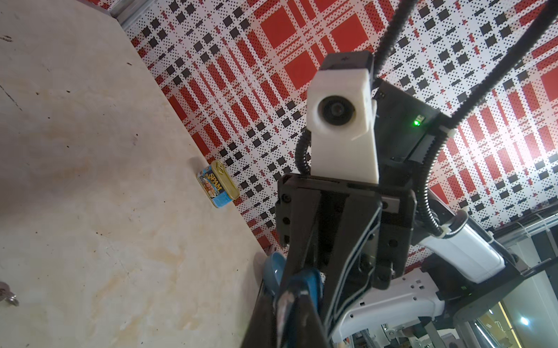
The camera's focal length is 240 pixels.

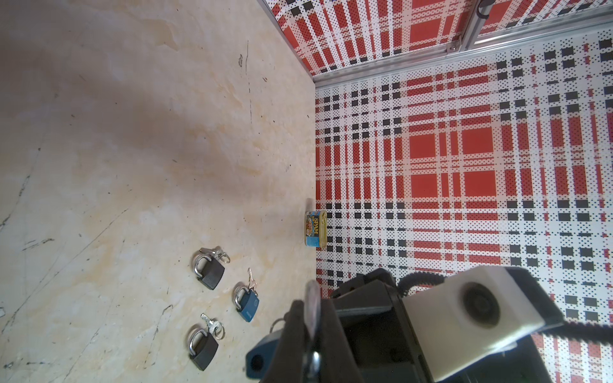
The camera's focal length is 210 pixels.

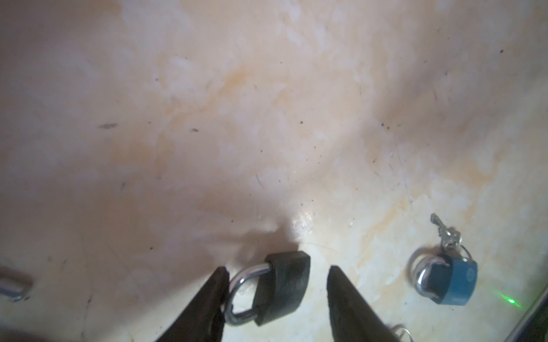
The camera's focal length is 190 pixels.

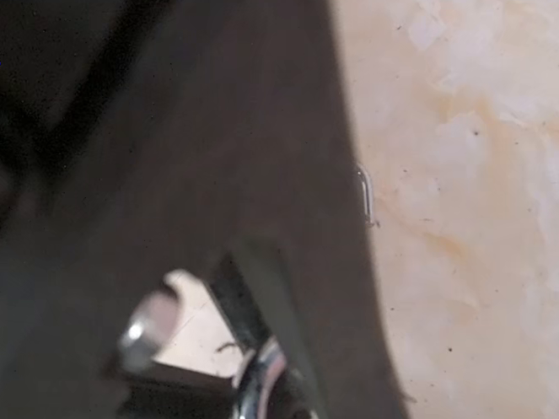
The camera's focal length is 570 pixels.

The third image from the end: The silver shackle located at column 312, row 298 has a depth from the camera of 87 millimetres.
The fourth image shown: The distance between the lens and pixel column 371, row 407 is 67 millimetres.
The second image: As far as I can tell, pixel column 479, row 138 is 615 millimetres from the camera.
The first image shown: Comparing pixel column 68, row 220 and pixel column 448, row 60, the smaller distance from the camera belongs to pixel column 68, row 220.
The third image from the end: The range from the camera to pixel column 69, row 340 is 178 millimetres.
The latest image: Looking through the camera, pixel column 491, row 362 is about 250 millimetres away.
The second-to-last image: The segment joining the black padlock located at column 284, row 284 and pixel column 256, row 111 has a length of 84 millimetres.
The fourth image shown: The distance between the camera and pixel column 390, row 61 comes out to 277 millimetres.
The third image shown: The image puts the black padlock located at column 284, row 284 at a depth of 98 millimetres.
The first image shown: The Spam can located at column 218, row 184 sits 558 millimetres from the camera.
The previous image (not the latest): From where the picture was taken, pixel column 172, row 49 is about 86 millimetres away.
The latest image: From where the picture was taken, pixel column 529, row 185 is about 276 millimetres away.
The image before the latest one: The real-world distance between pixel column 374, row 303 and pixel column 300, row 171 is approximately 114 millimetres.
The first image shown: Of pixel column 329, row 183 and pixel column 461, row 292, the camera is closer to pixel column 329, row 183.
